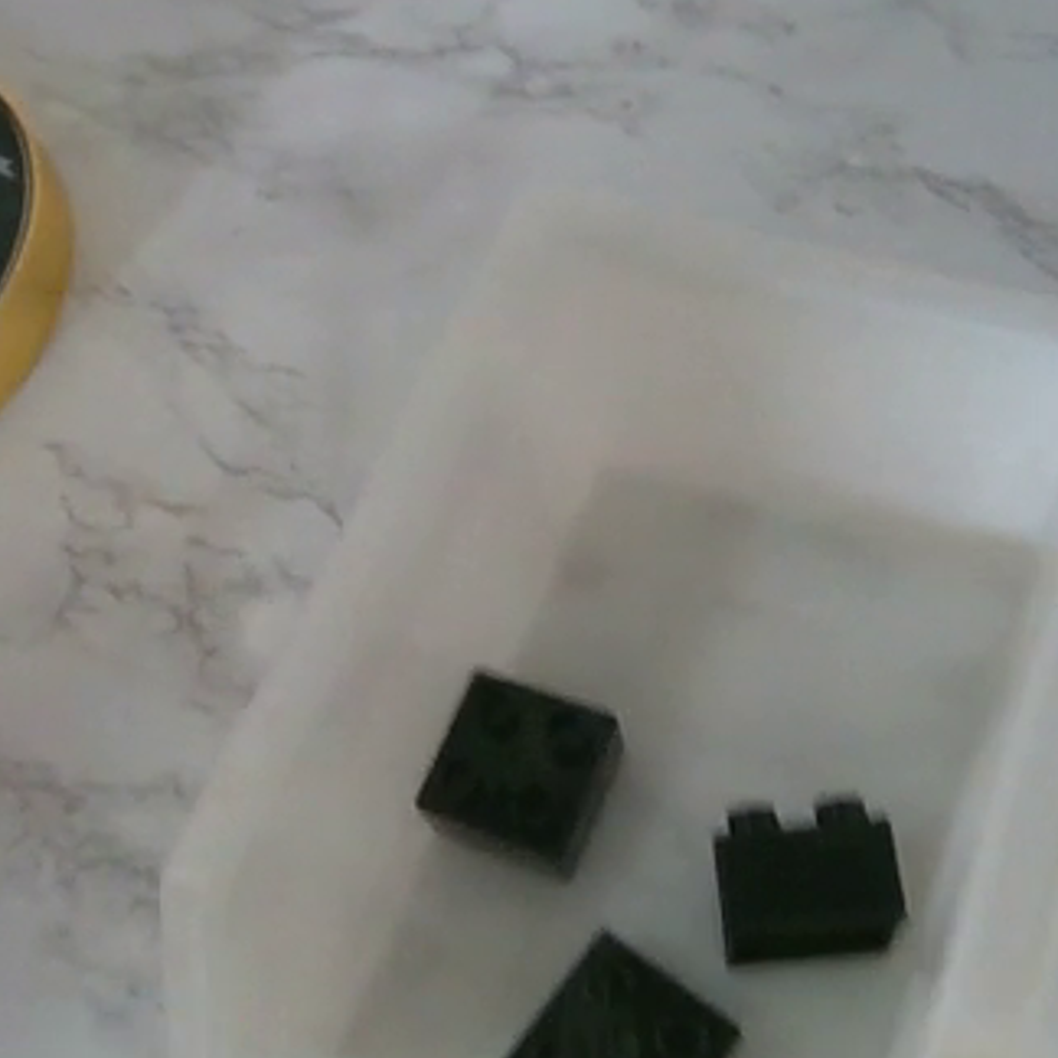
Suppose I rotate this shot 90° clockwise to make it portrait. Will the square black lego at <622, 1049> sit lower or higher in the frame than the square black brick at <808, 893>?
higher
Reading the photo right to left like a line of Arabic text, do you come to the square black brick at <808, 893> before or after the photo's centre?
before
